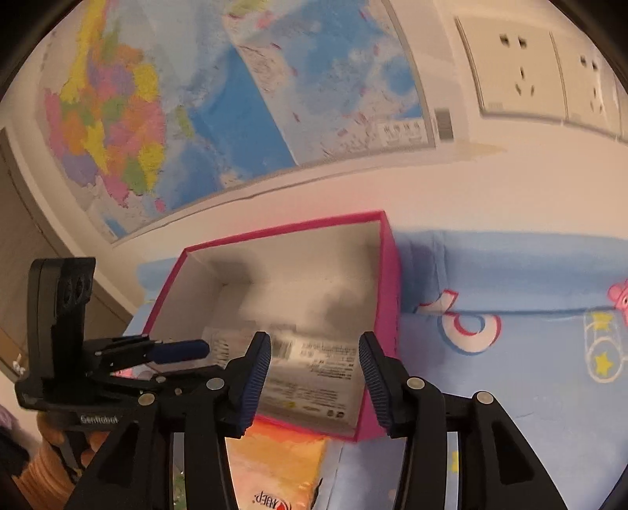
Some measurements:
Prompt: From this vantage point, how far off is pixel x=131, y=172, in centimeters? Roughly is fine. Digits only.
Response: 29

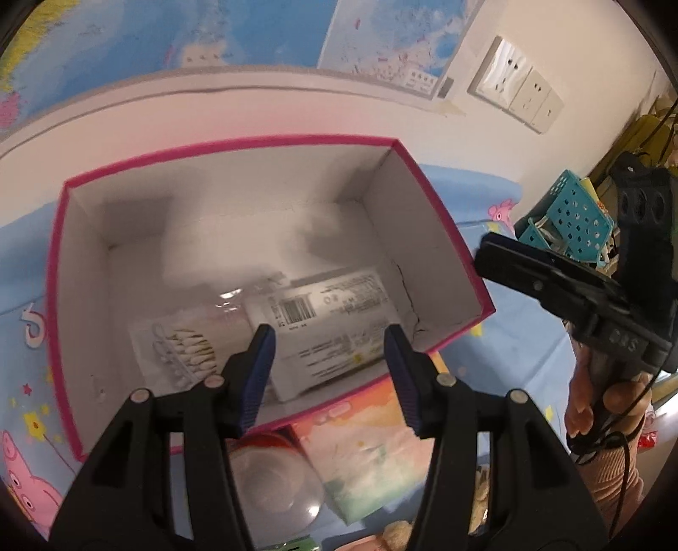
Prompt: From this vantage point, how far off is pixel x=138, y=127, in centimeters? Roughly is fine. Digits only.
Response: 14

